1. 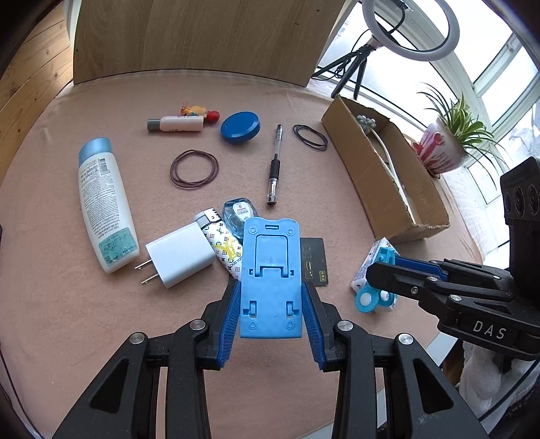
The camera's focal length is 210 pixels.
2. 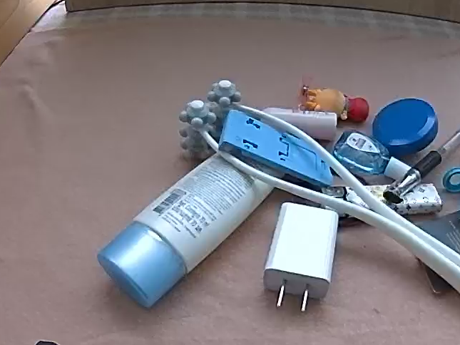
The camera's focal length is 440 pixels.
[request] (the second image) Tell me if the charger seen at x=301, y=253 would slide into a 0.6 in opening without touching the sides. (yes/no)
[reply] No.
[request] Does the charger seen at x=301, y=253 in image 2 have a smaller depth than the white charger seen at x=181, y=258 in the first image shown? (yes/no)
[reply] No.
